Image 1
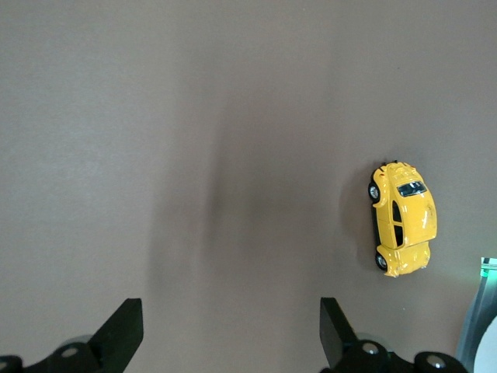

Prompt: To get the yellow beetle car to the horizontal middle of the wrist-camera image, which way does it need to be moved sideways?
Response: Left.

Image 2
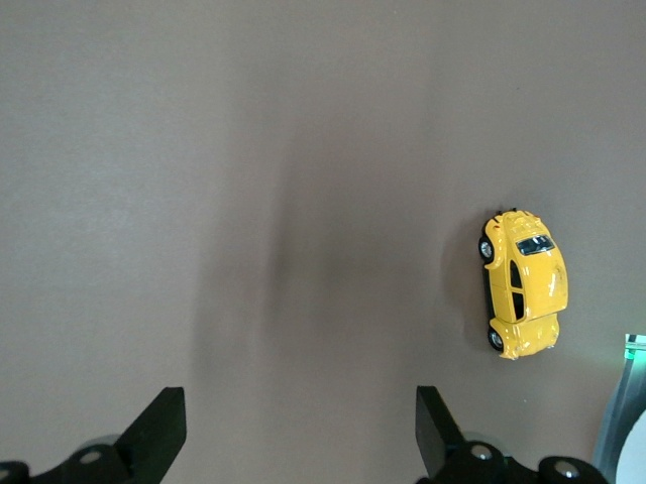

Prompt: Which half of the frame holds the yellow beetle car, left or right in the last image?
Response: Right.

